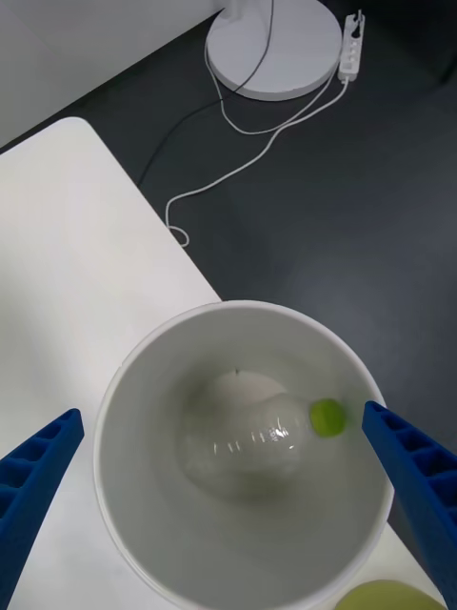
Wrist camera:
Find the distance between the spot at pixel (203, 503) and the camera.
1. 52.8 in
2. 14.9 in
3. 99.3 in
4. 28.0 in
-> 2
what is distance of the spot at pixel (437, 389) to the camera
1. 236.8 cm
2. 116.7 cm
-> 2
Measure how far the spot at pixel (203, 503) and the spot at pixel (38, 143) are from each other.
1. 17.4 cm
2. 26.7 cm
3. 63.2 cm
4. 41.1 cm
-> 3
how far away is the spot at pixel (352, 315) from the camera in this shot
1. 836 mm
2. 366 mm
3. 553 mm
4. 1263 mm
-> 4
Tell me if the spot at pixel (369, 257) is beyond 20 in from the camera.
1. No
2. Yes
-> 2
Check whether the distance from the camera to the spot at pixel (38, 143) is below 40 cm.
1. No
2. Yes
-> 1
